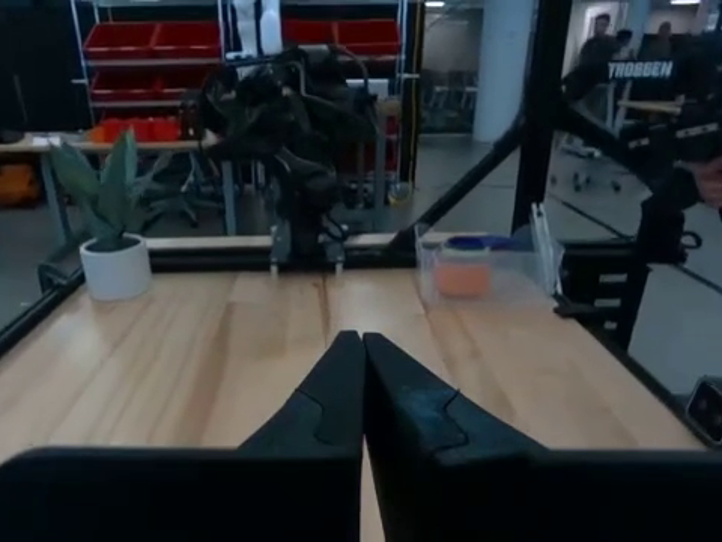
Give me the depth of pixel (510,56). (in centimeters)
Approximately 508 centimeters
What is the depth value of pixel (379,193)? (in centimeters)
Approximately 354 centimeters
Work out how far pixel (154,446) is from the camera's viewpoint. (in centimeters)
Approximately 42 centimeters
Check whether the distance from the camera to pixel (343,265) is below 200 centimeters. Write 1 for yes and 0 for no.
1
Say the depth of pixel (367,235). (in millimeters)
Approximately 944 millimeters
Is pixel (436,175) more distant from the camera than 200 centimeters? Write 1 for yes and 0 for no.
1
